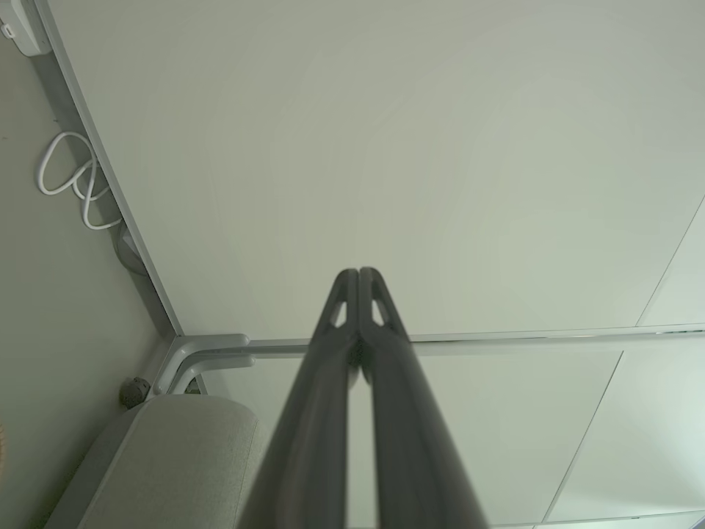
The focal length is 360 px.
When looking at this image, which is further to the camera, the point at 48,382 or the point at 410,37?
the point at 48,382

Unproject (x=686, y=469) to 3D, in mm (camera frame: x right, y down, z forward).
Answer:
(1225, 756, 1224)

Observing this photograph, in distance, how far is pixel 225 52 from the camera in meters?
0.564

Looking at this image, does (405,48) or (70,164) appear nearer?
(405,48)

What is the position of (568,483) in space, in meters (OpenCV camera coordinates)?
(0.797, 0.810, 1.280)

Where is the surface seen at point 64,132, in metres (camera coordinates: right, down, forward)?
(-0.531, -0.243, 0.659)

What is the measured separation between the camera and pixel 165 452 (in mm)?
611

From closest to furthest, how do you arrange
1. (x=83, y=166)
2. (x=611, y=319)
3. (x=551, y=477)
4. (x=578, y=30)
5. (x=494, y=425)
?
(x=578, y=30) < (x=83, y=166) < (x=611, y=319) < (x=494, y=425) < (x=551, y=477)

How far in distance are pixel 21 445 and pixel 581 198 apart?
41.99 inches

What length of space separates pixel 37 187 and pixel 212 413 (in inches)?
19.56

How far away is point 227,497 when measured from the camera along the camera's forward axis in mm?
567

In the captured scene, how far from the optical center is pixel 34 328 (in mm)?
599

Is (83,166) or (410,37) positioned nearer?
(410,37)

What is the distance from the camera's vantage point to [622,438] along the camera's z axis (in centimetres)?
111.2

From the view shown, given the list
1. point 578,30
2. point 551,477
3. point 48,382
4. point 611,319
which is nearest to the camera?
point 578,30

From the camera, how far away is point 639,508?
141.2 centimetres

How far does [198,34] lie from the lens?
0.551m

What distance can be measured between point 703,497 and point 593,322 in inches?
50.07

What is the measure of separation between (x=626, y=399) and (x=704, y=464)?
2.095 feet

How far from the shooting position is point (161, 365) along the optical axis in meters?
0.963

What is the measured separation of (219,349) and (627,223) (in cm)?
101.6

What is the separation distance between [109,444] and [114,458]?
0.164ft

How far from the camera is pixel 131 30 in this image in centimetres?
54.9
